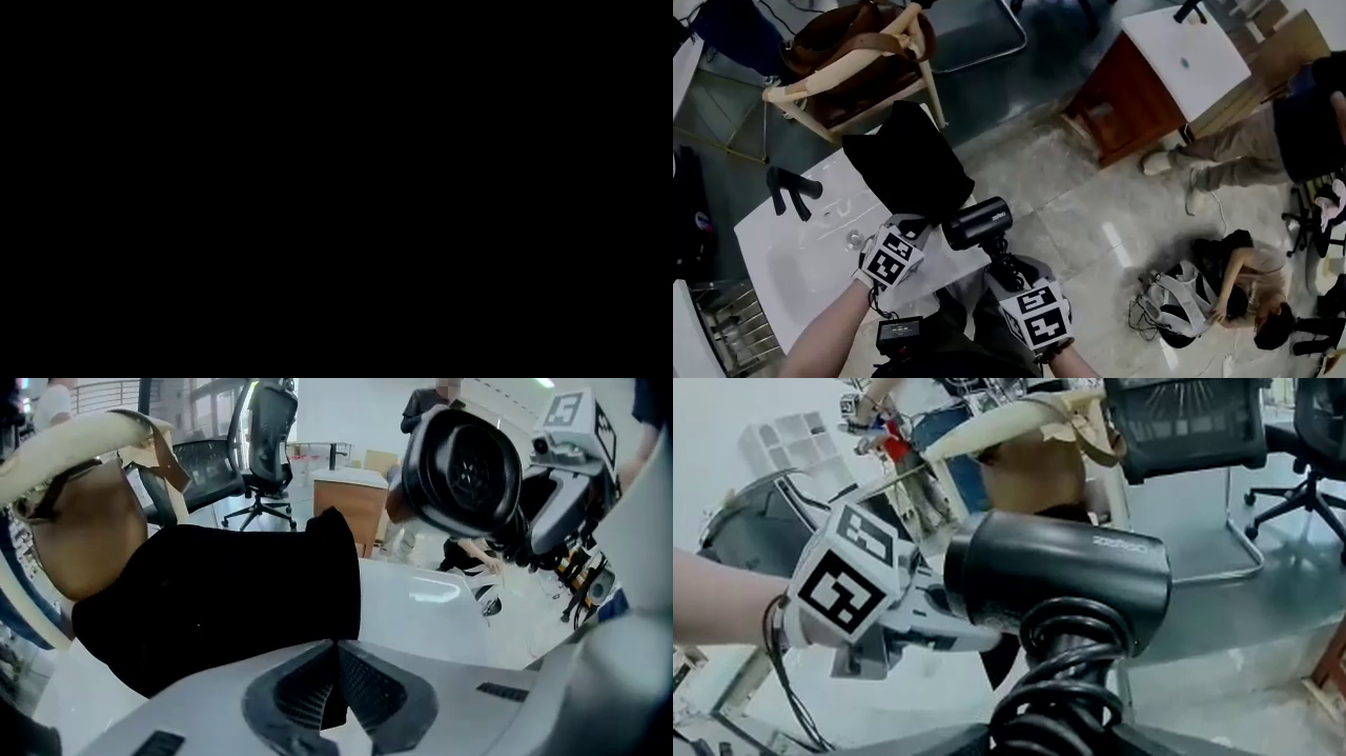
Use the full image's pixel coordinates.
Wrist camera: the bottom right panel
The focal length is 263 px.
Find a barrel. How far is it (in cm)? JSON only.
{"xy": [1060, 577], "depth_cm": 12.0}
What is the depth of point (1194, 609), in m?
0.831
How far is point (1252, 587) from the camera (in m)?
0.812
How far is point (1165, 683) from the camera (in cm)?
72.8
